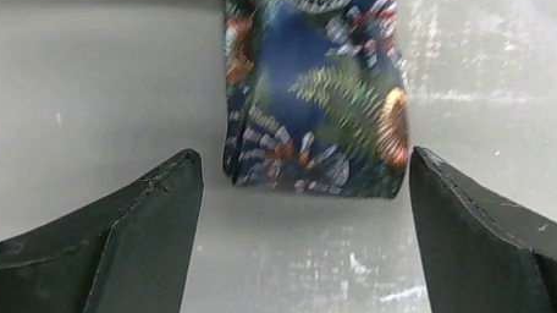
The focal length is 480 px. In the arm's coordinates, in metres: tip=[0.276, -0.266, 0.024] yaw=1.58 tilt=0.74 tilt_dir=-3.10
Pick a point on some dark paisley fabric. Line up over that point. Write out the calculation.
Dark paisley fabric: pixel (314, 80)
Going straight down, the gripper lands at: (303, 161)
Offset right in the picture: about 0.004 m
Offset up in the picture: about 0.027 m
Picture right, in the arm's axes = (cos(yaw), sin(yaw)) = (cos(1.58), sin(1.58)) = (-0.009, 1.000)
Picture up, in the arm's axes = (-sin(yaw), cos(yaw)) = (-1.000, -0.009)
Move = offset right * picture right + offset up * picture up = 0.004 * (-0.009, 1.000) + 0.027 * (-1.000, -0.009) = (-0.027, 0.004) m
Goal = tip + move = (0.276, -0.266) + (-0.027, 0.004) = (0.249, -0.262) m
Distance to move = sqrt((-0.027)^2 + 0.004^2) = 0.027 m
Lined up to begin with (within 0.02 m)? 0.027 >= 0.02, so no
